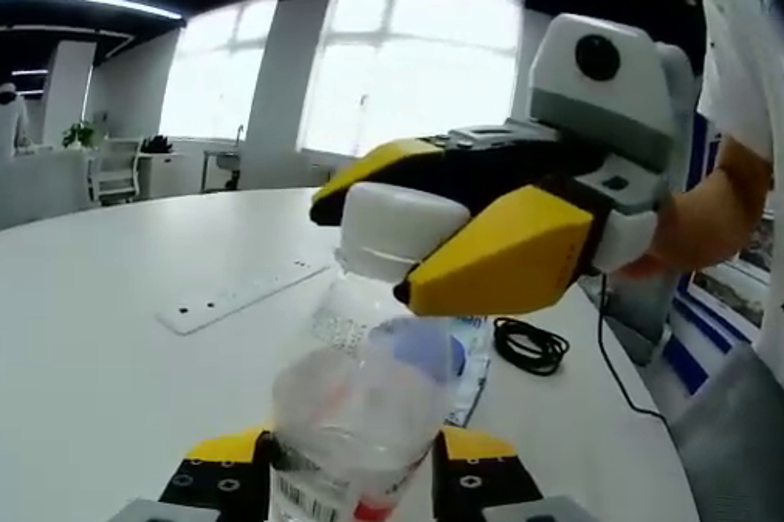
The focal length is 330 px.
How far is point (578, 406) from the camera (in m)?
0.285
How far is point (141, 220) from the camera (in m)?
0.588
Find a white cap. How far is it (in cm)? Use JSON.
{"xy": [377, 217], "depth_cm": 7.2}
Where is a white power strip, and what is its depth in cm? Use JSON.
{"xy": [240, 298], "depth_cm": 37.7}
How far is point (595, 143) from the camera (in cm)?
10.5
